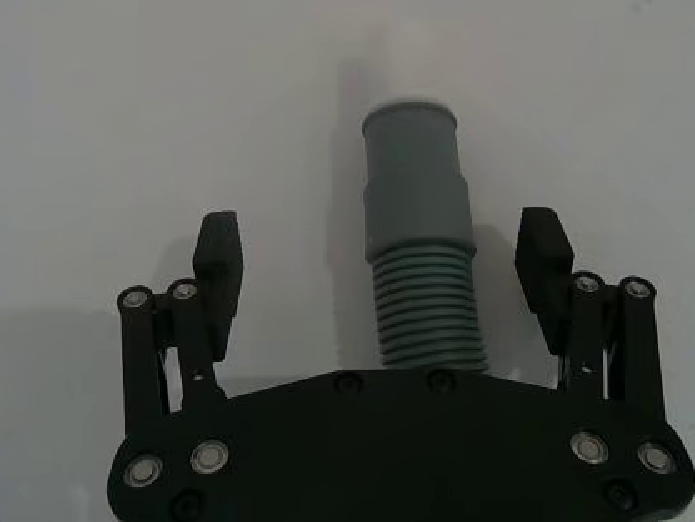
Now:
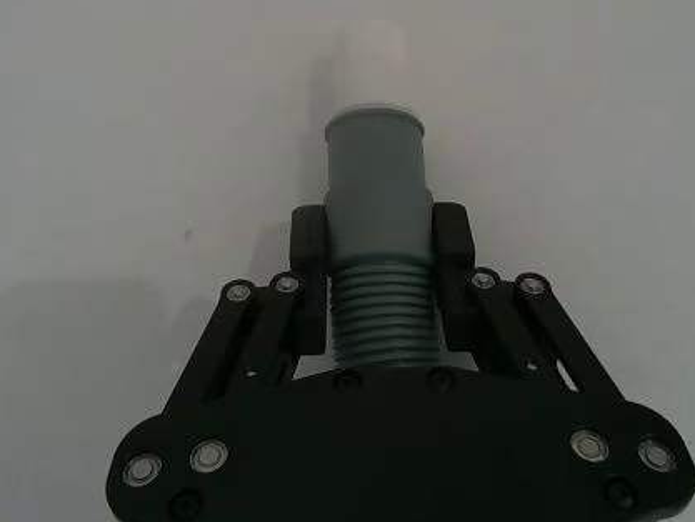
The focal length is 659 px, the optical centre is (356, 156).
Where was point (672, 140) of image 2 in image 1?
[672, 157]
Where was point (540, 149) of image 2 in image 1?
[554, 160]
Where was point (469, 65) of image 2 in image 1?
[490, 84]
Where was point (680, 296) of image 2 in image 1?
[679, 294]
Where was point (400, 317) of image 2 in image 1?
[440, 293]
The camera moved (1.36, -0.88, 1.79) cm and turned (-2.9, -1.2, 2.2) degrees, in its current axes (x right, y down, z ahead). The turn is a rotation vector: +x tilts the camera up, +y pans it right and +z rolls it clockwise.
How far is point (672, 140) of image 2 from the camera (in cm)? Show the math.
Match in image 1: (672, 157)
Lens distortion: small
Corrected for the turn = (672, 157) rotated by (2.9, 1.2, -2.2) degrees = (689, 111)
Shift in y = 111 - 140 = -29 px
Pixels from centre = 111 - 156 = -45 px
Depth = (focal length * move down - pixels from centre * move ahead) / shift = (659 * (-0.88) - (-45) * 1.79) / (-29) = (-579.92 - (-80.55)) / (-29) = -499.37 / (-29) = 17.2 cm
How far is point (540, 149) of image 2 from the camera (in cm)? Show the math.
Match in image 1: (554, 160)
Lens distortion: small
Corrected for the turn = (554, 160) rotated by (2.9, 1.2, -2.2) degrees = (569, 119)
Shift in y = 119 - 149 = -30 px
Pixels from centre = 119 - 156 = -37 px
Depth = (focal length * move down - pixels from centre * move ahead) / shift = (659 * (-0.88) - (-37) * 1.79) / (-30) = (-579.92 - (-66.23)) / (-30) = -513.69 / (-30) = 17.1 cm
